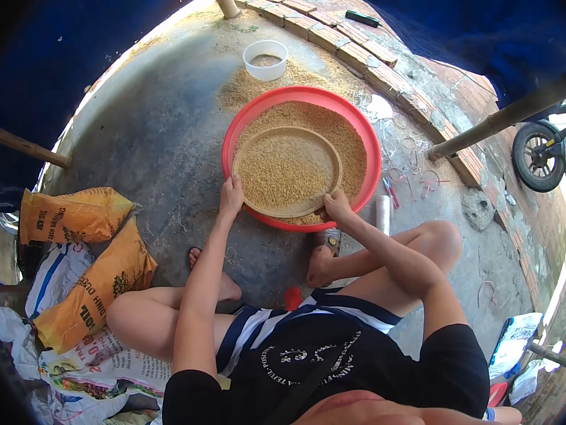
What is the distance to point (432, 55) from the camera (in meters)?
0.34

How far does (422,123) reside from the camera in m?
0.72

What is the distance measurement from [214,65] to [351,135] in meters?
0.72

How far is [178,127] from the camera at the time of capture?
0.76 meters

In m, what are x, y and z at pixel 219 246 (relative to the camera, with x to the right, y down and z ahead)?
(-0.131, 0.070, 0.434)

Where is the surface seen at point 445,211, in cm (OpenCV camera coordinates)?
(64.8, -0.2, 69.7)

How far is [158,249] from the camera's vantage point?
0.70 m

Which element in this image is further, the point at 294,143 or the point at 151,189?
the point at 151,189

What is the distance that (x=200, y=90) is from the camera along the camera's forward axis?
78.9cm

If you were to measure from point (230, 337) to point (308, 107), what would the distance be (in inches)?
27.85

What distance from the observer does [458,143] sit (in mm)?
518

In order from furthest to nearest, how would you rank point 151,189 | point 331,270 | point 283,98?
1. point 151,189
2. point 283,98
3. point 331,270

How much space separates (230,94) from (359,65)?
0.56 metres

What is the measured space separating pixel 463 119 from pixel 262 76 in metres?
0.99

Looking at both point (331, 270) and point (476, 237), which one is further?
point (476, 237)

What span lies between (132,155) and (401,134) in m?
1.13

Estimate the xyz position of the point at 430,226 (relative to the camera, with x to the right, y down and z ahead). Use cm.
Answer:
(30.3, 3.0, 37.4)

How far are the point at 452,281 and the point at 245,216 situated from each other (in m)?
0.86

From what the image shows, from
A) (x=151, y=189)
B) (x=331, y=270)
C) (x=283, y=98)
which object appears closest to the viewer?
(x=331, y=270)

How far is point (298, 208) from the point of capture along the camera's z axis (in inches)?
19.28

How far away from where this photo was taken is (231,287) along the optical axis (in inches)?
24.38

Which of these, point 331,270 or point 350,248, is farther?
point 350,248

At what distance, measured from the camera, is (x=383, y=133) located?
74.3 cm
